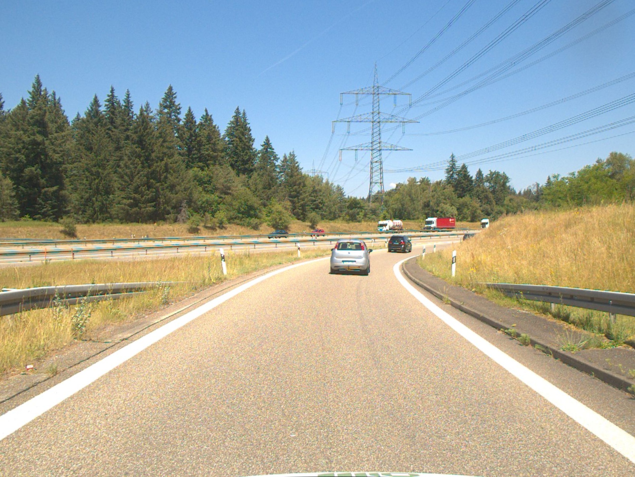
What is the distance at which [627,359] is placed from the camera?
781cm

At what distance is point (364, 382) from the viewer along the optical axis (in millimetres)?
7037

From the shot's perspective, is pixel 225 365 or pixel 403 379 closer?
pixel 403 379

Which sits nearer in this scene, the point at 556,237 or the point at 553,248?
the point at 553,248

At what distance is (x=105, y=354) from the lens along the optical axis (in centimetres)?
841

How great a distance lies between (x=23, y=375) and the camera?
706 centimetres

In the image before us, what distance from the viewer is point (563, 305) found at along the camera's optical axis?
12.9 meters

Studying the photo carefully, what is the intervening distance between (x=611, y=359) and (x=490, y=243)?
28.1 meters

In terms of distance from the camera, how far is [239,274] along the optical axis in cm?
2542

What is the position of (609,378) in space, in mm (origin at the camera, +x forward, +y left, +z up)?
(7286, -3351, -1533)

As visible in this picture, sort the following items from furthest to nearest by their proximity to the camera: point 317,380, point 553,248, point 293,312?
point 553,248 → point 293,312 → point 317,380

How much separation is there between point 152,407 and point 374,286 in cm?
1557

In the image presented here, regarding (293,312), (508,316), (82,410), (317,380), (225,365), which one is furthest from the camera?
(293,312)

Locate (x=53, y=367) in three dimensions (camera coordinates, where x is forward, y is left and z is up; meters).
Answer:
(7.24, 2.94, -1.37)

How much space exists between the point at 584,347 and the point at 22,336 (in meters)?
7.53

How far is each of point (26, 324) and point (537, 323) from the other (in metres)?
8.16

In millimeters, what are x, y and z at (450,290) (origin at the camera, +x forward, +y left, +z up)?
(18463, -3861, -1429)

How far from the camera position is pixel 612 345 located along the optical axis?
8704 millimetres

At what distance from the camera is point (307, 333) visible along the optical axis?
1058cm

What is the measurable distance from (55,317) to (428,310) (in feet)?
26.6

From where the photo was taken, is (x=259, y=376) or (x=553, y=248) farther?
(x=553, y=248)

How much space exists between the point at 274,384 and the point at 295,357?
5.21 feet

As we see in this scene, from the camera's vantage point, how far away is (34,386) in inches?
259
